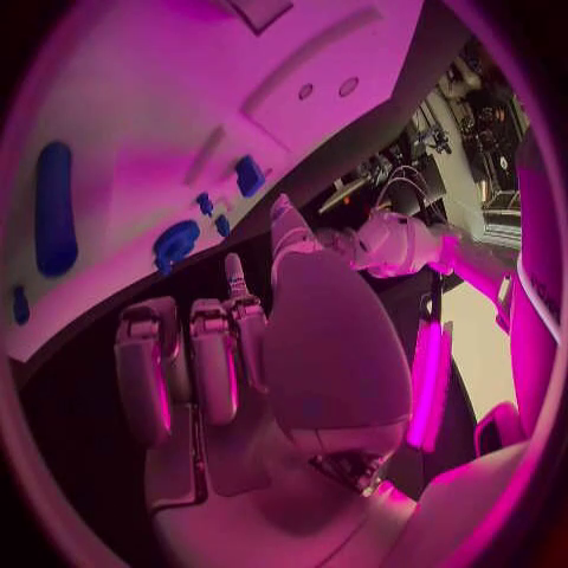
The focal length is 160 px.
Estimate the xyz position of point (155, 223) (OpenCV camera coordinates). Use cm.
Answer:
(-11.9, -4.7, 12.1)

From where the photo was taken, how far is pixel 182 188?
113 millimetres

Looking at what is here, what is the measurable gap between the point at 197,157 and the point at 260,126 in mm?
53

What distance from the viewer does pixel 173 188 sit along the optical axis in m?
0.10

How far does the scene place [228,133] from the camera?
0.303 feet

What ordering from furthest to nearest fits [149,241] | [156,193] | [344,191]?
[344,191]
[149,241]
[156,193]

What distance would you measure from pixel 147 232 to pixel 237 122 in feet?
0.39

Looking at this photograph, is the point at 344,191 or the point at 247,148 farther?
the point at 344,191

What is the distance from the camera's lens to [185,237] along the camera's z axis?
166mm

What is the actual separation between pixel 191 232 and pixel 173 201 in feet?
0.18

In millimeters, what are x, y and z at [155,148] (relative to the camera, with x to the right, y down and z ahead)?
(-72, -63, 63)

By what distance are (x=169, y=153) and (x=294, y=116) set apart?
0.336ft

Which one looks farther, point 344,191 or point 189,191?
point 344,191

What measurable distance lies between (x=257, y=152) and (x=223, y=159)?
38 millimetres

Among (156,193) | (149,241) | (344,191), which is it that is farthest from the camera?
(344,191)

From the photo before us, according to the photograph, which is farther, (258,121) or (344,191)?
(344,191)

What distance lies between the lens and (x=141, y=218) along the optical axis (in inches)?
3.90

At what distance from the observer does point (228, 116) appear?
8.0cm

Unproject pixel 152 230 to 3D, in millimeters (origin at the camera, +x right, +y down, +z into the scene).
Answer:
(-127, -43, 125)

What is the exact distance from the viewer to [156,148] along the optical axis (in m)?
0.06

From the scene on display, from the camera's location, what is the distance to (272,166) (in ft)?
0.59

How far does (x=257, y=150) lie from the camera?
0.13 m

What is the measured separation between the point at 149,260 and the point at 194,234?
0.234ft
